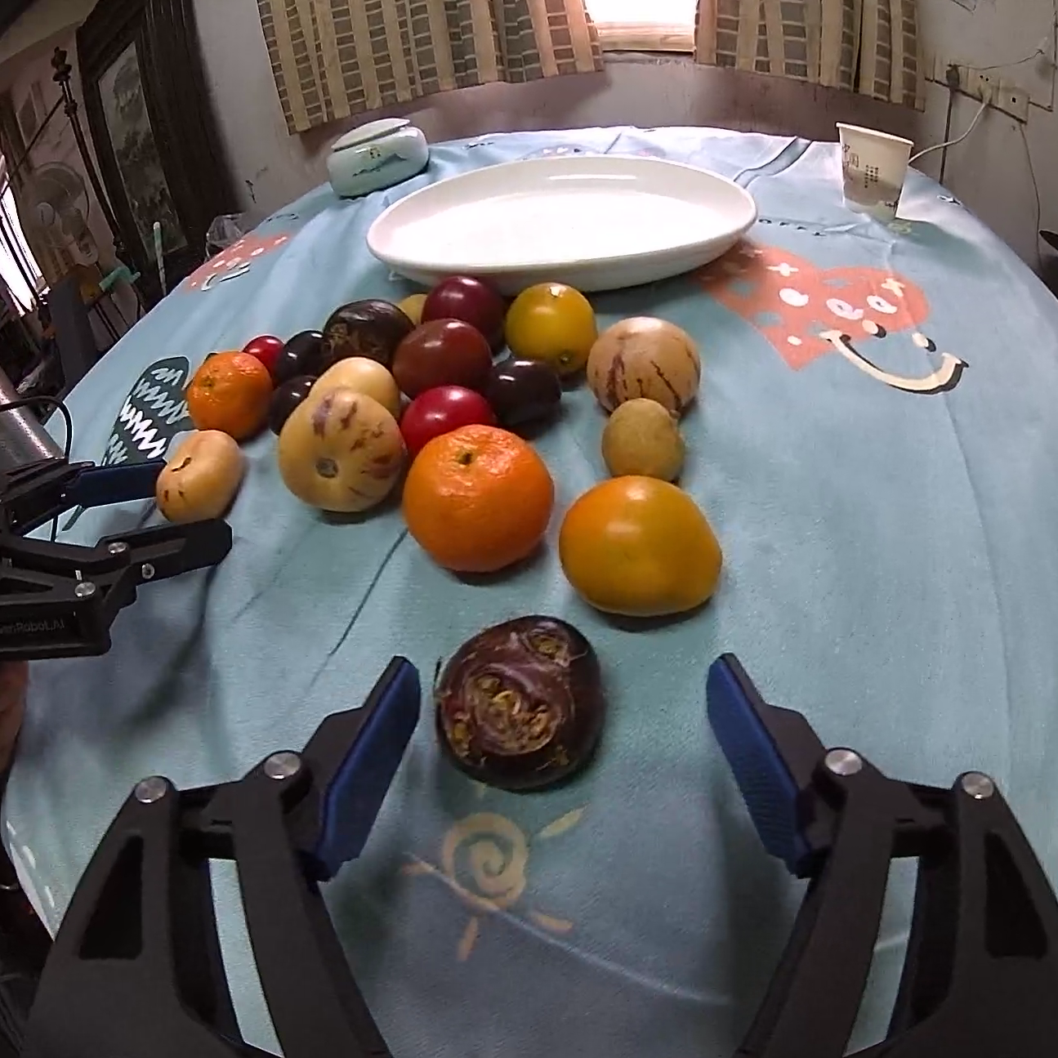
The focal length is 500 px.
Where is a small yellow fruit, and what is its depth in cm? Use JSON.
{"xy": [642, 440], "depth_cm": 15.2}
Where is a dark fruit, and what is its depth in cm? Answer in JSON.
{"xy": [520, 694], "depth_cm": 10.9}
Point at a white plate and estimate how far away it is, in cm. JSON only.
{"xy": [592, 223], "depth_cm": 30.4}
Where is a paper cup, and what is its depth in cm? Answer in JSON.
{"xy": [873, 160], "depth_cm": 27.3}
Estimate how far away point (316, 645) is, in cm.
14.2
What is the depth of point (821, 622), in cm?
12.8
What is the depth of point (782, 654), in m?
0.12
